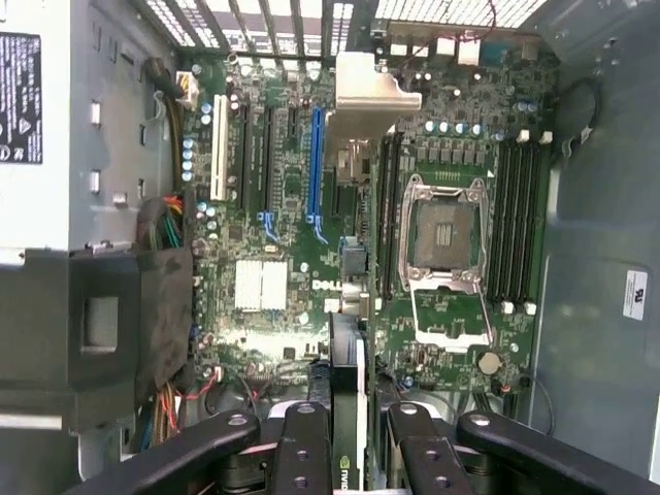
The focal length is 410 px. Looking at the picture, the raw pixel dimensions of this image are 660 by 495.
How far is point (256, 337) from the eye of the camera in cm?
36.2

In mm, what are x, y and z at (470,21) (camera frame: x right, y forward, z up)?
(107, 304, 175)

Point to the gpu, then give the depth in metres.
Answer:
[348, 361], 0.135 metres

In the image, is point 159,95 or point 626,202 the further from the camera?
point 159,95

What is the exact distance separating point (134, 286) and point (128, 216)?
61 millimetres

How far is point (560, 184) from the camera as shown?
0.345m

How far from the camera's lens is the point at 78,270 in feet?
0.695

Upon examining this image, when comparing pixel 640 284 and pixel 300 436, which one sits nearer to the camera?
pixel 300 436

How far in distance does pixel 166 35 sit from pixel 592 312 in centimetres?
38.0

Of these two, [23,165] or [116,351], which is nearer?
[23,165]

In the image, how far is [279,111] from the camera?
0.347 m

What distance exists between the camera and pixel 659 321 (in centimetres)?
23.1

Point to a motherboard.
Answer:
(258, 350)

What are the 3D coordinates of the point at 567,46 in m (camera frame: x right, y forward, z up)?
(0.171, 0.288, 0.147)

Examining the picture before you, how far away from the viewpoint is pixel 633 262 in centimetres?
25.5

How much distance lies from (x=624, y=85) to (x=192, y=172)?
0.328 metres

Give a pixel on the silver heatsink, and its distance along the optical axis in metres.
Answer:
(260,286), 0.353 metres

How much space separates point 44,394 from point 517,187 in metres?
0.372

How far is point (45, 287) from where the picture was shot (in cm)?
20.8

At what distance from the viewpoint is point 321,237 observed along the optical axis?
1.122ft
